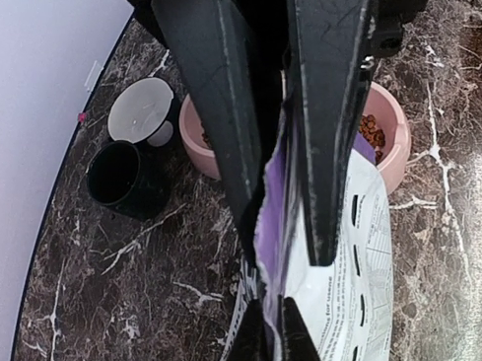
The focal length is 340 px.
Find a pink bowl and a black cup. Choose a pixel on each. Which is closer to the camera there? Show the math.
Pink bowl: pixel (383, 106), depth ≈ 38.3 cm
Black cup: pixel (116, 172), depth ≈ 43.2 cm
Comparison: 38.3 < 43.2
Closer: pink bowl
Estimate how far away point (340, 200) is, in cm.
7.2
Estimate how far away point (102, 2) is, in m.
0.637
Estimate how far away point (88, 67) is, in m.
0.621
